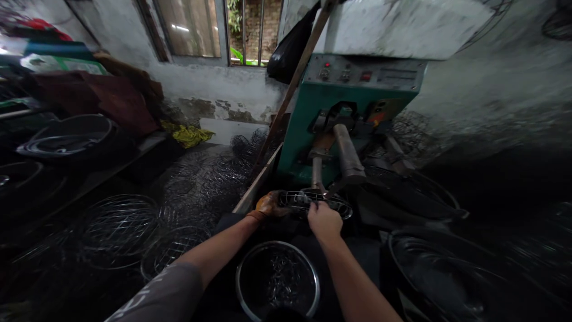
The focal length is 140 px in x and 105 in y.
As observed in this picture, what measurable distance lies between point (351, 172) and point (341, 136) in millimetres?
190

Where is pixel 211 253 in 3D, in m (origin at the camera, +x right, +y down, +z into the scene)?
(-0.150, 0.249, 0.264)

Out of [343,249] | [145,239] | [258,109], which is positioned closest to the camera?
[343,249]

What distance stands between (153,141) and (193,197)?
0.696m

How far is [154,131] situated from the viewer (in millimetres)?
1067

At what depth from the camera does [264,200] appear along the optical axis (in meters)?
0.475

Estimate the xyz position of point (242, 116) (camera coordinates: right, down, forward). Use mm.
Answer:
(-436, -585, 1343)

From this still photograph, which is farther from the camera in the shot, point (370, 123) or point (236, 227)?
point (370, 123)

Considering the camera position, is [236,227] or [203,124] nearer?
[236,227]

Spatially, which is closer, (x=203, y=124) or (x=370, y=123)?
(x=370, y=123)

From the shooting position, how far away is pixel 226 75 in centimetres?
104.0

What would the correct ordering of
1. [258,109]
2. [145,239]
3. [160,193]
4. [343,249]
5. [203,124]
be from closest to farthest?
[343,249], [145,239], [160,193], [258,109], [203,124]

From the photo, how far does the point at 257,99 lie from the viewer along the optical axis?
46.79 inches

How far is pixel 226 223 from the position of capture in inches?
20.36

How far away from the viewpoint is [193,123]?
1415 millimetres

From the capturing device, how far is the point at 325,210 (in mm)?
366

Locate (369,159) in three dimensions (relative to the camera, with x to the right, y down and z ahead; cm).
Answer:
(29.5, -0.9, 58.9)

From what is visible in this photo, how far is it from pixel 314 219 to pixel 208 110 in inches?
59.08

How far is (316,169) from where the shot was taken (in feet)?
2.091

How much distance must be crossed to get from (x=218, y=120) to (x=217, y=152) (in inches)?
17.79

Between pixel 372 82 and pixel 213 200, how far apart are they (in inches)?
43.33

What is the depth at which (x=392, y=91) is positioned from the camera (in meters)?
0.518

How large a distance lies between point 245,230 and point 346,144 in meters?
0.403
